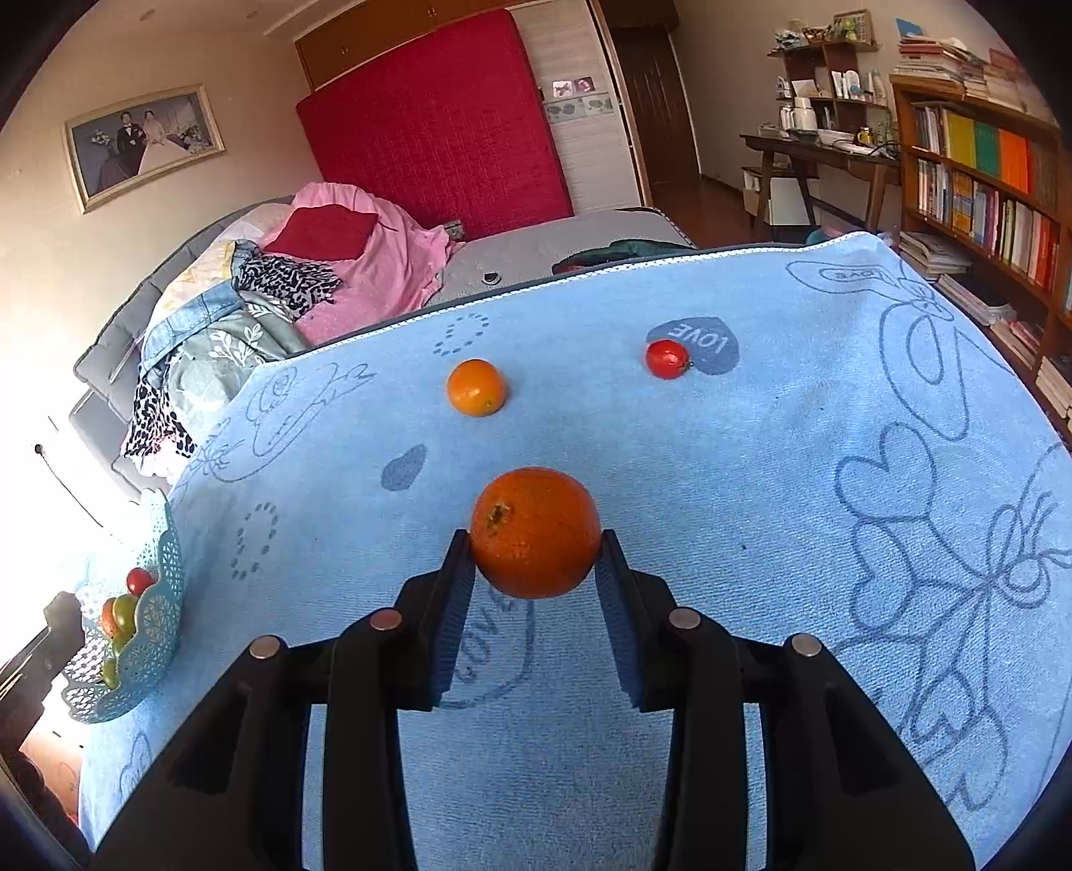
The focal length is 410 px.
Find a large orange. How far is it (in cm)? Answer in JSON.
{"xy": [534, 531], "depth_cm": 10.0}
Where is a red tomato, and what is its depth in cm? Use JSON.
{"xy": [666, 359], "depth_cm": 23.7}
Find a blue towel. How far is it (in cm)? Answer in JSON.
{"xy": [770, 470], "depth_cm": 18.1}
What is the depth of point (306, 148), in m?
2.26
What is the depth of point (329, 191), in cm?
161.7
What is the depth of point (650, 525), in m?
0.18
